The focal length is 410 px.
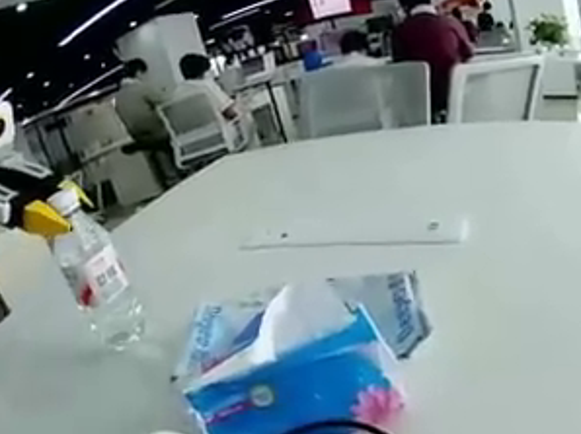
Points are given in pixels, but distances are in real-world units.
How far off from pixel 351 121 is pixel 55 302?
3.026ft

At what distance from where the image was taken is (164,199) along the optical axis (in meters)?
0.985

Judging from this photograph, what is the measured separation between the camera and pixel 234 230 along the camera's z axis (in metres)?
0.642

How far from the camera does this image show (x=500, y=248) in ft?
1.321

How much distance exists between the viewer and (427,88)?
3.310 feet

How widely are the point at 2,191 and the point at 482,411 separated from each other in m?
0.440

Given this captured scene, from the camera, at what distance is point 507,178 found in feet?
1.871

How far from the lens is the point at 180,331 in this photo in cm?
42.0

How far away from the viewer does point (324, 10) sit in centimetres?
265.2

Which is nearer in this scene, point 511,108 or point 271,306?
point 271,306

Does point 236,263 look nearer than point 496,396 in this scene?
No

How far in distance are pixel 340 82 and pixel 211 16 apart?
177.02 inches

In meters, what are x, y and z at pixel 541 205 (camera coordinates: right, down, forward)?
(0.322, -0.030, 0.469)

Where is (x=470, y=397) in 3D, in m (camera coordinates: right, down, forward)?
(0.124, 0.119, 0.243)

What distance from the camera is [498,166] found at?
2.041ft

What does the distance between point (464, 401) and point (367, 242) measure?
0.267 m

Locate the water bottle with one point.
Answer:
[98, 287]

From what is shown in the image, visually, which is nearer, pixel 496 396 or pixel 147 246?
pixel 496 396
